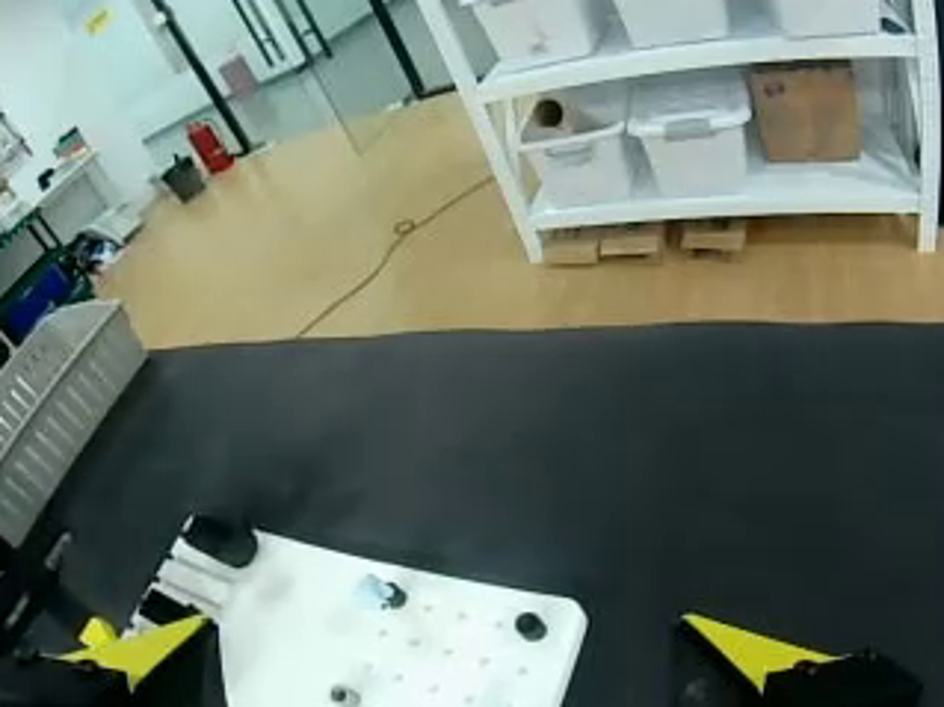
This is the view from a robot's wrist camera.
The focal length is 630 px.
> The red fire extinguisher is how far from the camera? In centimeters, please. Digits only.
377.8
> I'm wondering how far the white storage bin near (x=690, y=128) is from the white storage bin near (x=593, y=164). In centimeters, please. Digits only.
28.7
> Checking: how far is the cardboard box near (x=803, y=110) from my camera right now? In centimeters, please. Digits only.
128.7
